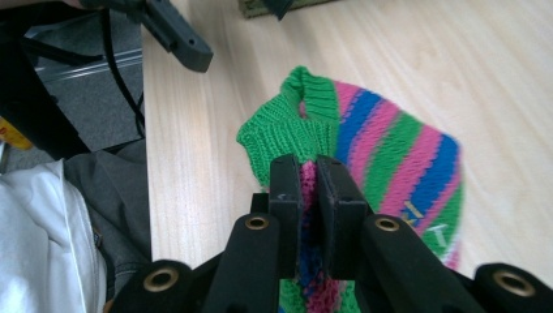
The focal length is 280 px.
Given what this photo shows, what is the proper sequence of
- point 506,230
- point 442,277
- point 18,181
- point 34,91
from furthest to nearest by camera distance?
point 34,91 → point 18,181 → point 506,230 → point 442,277

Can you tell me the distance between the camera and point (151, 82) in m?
0.259

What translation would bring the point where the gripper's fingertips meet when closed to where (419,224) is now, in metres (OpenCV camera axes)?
(0.076, 0.034, 0.055)

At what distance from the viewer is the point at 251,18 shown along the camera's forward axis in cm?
28.7

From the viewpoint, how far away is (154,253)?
191 mm

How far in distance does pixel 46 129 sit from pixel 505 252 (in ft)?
1.749

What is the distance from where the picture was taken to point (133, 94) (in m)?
1.019

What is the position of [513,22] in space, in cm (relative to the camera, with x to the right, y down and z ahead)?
(21.7, -12.2, 25.8)

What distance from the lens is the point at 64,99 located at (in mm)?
1029

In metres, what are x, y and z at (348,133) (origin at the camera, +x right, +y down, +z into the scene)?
(0.048, -0.015, 0.189)

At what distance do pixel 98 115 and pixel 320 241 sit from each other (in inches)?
43.81

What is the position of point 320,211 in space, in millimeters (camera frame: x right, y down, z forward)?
(14, 18, 93)

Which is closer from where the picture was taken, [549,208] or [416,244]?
[416,244]

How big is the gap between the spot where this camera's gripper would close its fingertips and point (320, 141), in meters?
0.031

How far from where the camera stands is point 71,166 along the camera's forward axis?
1.085 feet

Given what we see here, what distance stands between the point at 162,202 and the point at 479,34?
0.307 meters

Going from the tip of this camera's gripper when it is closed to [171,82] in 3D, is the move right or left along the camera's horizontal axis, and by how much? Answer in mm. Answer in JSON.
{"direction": "left", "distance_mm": 104}

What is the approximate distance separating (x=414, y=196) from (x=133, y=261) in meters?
0.258

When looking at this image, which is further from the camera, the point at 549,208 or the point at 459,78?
the point at 459,78

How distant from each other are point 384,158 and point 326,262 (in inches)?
4.73

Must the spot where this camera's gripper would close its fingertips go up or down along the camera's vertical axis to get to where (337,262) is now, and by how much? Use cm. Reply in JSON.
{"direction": "down", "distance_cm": 2.3}

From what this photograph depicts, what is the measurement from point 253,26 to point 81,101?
3.308 feet

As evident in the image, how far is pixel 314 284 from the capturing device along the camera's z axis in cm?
9.4

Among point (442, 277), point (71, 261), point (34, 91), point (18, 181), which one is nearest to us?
point (442, 277)

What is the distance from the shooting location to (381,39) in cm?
26.2

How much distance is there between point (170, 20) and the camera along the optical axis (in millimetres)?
148

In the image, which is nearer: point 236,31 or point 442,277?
point 442,277
